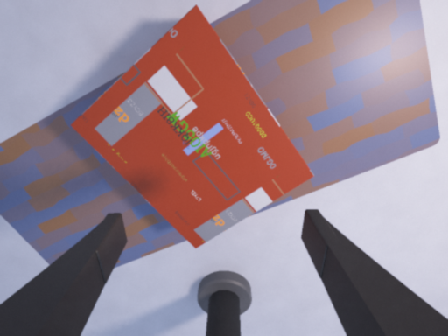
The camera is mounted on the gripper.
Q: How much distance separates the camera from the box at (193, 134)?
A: 23.5 centimeters
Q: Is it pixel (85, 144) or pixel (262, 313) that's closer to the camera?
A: pixel (85, 144)
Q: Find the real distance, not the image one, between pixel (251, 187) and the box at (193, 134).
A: 8.2 centimeters
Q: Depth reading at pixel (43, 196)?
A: 34.8 centimeters
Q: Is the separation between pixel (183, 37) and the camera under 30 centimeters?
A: yes
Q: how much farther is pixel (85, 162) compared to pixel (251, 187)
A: 6.8 centimeters
